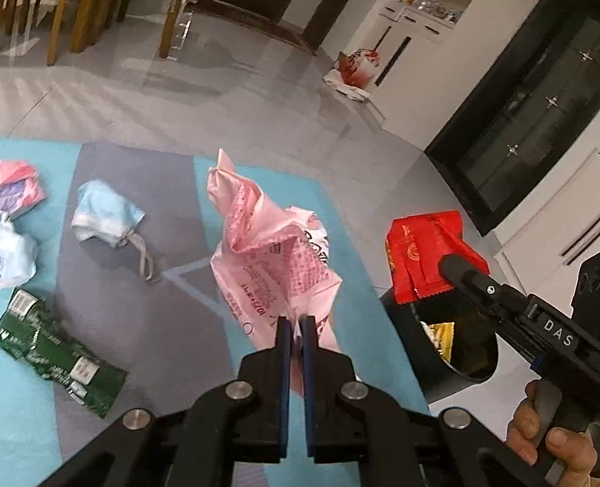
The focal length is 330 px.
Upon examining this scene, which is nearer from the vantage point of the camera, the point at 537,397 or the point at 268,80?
the point at 537,397

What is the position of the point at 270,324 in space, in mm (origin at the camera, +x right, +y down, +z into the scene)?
(-12, 34, 137)

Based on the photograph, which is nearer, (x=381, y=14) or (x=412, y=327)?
(x=412, y=327)

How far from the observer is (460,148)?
2432 mm

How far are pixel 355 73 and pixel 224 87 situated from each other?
1.425 metres

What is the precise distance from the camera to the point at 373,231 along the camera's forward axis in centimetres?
125.9

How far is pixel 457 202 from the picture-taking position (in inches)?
83.65

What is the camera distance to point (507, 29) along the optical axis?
1.706m

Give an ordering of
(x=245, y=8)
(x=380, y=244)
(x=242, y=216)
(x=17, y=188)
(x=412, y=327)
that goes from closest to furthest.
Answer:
(x=242, y=216) → (x=17, y=188) → (x=412, y=327) → (x=380, y=244) → (x=245, y=8)

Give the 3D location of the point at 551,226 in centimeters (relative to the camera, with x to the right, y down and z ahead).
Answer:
(143.4, -10.0, 147.8)

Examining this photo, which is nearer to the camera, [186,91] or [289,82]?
[186,91]

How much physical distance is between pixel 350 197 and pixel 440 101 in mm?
1497

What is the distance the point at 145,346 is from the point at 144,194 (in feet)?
0.651

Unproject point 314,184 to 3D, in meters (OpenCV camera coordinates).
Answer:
(0.026, -0.106, 0.590)

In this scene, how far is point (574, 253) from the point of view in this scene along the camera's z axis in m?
1.324

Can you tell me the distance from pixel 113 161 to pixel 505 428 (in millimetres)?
1356

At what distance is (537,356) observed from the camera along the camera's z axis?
16.2 centimetres

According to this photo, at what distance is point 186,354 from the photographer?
0.285 m

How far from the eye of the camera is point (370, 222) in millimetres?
1291

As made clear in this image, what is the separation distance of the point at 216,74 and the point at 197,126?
65.9 centimetres

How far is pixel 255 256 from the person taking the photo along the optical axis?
0.489ft

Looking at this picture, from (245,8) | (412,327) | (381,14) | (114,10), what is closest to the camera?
(412,327)

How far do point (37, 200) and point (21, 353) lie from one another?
0.533 ft
